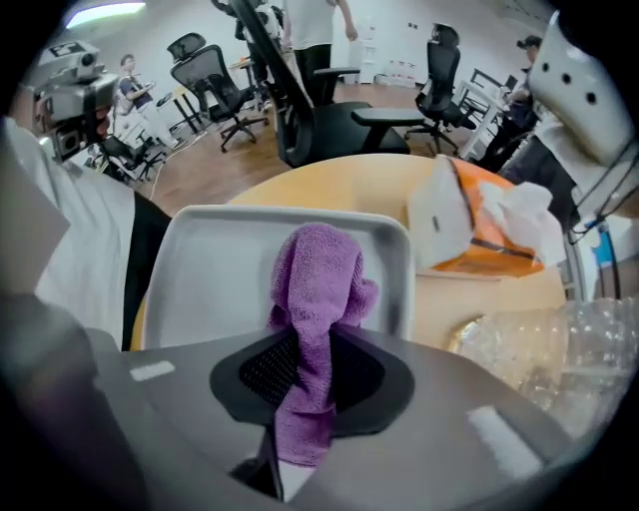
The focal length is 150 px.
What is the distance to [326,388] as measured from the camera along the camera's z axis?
0.084m

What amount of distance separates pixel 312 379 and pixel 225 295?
0.108 metres

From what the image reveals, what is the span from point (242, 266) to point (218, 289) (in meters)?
0.036

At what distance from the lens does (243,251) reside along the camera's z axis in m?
0.142

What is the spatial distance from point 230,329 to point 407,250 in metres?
0.175

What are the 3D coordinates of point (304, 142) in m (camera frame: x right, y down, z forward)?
(-0.049, -0.370, 0.441)

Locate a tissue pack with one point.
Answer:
[479, 225]

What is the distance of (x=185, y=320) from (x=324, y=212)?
0.619ft

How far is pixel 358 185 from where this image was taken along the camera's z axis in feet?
0.577

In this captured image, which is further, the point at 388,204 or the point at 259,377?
the point at 388,204

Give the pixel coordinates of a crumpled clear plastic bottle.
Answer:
[545,345]

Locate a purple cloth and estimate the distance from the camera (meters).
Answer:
(315,290), 0.093 meters

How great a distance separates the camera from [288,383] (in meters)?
0.081

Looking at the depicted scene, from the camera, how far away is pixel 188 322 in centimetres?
12.3

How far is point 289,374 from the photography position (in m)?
0.081

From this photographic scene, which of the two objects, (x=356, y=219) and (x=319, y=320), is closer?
(x=319, y=320)

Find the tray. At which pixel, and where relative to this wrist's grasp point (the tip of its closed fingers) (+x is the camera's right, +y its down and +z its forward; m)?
[216, 275], offset (-0.099, -0.027, 0.030)

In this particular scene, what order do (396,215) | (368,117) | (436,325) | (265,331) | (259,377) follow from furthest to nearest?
(368,117)
(396,215)
(436,325)
(265,331)
(259,377)

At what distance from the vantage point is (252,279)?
0.438ft

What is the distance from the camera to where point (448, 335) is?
0.114 metres

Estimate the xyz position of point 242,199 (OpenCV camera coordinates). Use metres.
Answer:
(-0.101, -0.069, 0.180)
